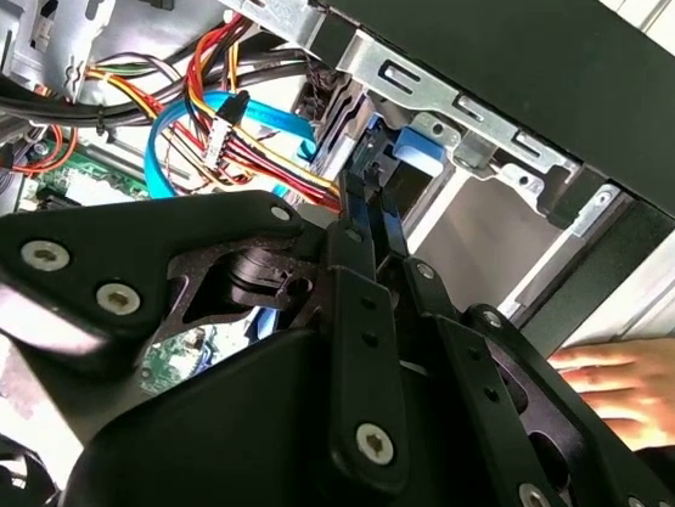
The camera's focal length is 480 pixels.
Of point (629, 151) and point (319, 495), the lower depth value goes to point (319, 495).
In the real scene, point (495, 21) and point (309, 505) are separated by 4.8 inches, point to point.
Point (24, 330) sits 2.6 inches from the camera.
